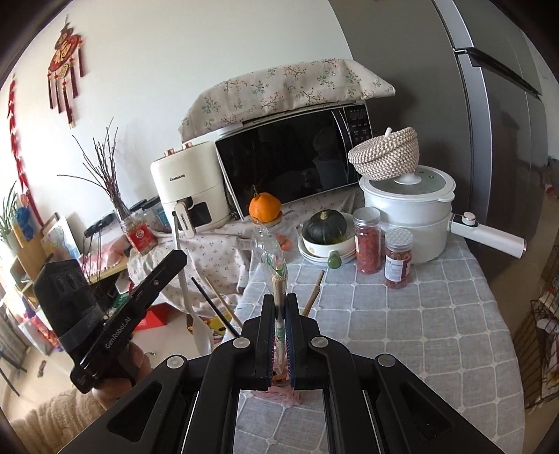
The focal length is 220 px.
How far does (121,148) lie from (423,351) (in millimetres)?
1212

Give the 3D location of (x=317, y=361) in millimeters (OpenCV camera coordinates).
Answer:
(14, 44, 72)

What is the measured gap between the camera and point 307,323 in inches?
3.77

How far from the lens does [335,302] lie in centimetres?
42.9

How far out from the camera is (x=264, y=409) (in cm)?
27.5

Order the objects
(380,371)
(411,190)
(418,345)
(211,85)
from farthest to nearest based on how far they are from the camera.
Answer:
(211,85)
(411,190)
(418,345)
(380,371)

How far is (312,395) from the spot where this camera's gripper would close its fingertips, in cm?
25.8

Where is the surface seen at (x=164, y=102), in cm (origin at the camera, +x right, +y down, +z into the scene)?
(-48.2, -59.1, 64.2)

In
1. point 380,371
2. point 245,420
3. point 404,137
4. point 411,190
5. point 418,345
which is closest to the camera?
point 380,371

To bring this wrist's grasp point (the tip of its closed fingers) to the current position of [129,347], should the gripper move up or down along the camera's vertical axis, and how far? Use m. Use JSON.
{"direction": "down", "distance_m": 0.064}

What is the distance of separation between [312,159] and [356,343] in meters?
0.481

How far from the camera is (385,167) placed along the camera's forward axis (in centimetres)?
37.9

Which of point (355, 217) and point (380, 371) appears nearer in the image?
point (380, 371)

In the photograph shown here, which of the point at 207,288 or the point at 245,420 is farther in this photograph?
the point at 207,288

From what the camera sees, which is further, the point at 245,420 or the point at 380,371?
the point at 245,420

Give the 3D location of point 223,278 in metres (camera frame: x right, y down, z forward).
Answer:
(-0.200, 0.112, 0.719)

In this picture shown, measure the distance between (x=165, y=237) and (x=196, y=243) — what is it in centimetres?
15.0

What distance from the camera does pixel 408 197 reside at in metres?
0.344

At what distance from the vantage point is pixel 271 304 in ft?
0.374

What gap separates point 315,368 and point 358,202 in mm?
683

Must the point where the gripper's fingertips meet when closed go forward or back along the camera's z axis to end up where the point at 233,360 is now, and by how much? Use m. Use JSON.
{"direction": "back", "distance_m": 0.061}

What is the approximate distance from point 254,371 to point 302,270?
47.7cm

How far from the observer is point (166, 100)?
64.1cm

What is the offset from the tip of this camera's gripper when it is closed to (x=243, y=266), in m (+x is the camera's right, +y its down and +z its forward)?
(-0.121, 0.031, 0.554)

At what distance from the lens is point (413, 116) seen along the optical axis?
502 millimetres

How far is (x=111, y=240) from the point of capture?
820 millimetres

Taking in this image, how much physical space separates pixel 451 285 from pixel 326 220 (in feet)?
1.096
